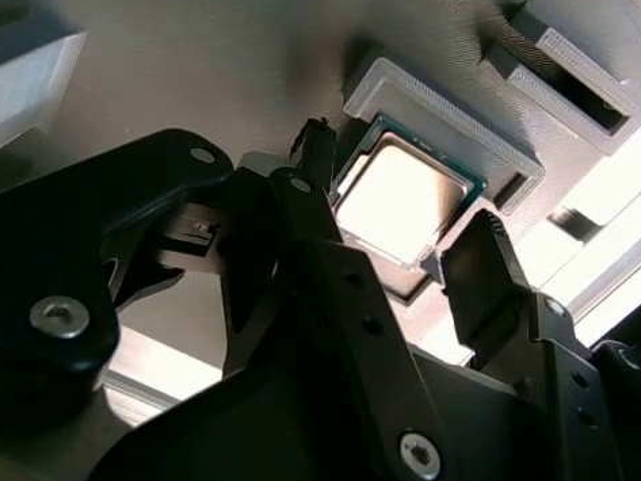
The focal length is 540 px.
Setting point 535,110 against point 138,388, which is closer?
point 535,110

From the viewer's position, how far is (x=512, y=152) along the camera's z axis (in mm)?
142

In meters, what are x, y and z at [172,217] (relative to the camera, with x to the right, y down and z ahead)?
(-0.028, -0.004, 0.104)

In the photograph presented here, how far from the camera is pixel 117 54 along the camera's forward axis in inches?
5.86

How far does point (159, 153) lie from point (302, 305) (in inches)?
1.68

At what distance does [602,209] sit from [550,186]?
0.027 meters

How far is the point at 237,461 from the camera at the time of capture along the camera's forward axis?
6.3 centimetres

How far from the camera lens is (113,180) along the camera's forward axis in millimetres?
94

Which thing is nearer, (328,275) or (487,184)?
(328,275)

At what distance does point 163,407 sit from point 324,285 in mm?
178

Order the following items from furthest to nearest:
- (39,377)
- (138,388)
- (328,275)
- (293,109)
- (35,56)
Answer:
(138,388)
(293,109)
(35,56)
(328,275)
(39,377)

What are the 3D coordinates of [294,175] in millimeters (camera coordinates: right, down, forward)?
(-5, -14, 115)

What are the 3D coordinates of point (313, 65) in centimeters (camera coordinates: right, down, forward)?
(-0.2, -4.8, 14.6)

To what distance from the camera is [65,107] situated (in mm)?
159

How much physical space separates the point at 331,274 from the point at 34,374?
43mm

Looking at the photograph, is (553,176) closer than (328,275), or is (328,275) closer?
(328,275)

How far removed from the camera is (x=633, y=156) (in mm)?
160

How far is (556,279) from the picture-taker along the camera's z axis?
0.613ft

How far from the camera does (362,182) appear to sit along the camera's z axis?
14.9cm

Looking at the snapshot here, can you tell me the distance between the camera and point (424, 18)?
13.7 centimetres

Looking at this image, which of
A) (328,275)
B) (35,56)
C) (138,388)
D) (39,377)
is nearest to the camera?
(39,377)

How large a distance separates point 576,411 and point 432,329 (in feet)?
0.368

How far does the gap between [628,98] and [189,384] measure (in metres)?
0.189
